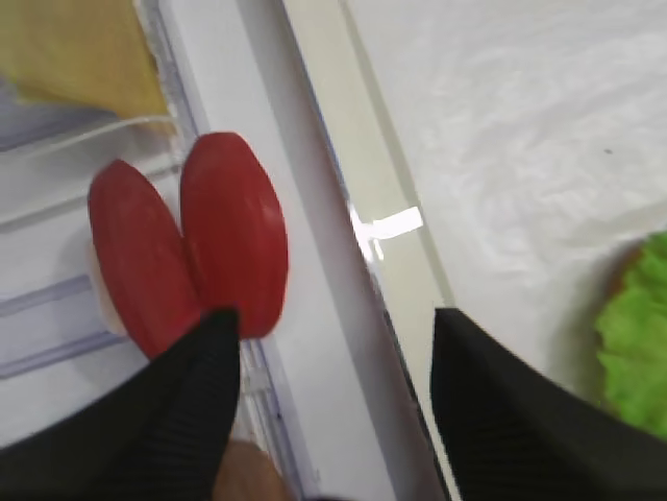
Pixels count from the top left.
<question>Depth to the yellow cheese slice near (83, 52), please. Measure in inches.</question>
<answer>Close to 8.0 in.</answer>
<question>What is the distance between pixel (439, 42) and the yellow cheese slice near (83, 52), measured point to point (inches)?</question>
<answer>Somewhere around 6.3 in.</answer>
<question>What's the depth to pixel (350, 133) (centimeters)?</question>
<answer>It's 24.7 cm away.</answer>
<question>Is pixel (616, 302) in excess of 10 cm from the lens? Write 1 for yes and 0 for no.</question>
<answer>1</answer>
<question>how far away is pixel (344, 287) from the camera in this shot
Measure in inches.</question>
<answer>That's 9.5 in.</answer>
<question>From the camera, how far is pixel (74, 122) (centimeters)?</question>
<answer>I'd say 25.8 cm.</answer>
